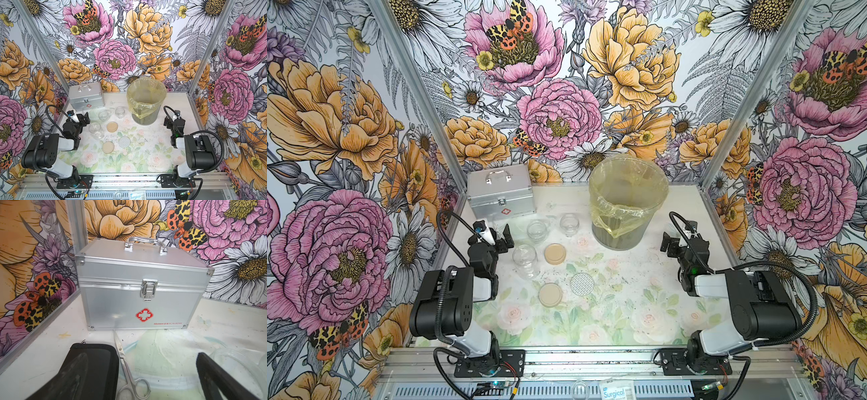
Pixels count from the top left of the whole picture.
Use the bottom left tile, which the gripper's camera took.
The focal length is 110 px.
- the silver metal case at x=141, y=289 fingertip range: 128 mm.
